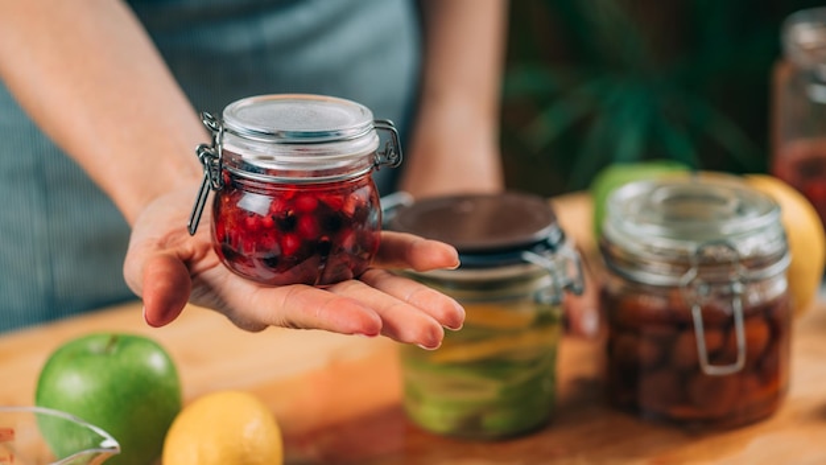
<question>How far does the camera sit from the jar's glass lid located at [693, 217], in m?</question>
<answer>About 0.933 meters from the camera.</answer>
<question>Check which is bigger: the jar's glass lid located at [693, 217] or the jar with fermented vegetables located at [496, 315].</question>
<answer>The jar with fermented vegetables, by longest dimension.</answer>
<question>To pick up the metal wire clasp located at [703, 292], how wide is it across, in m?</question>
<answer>Around 0.026 meters, I'd say.</answer>
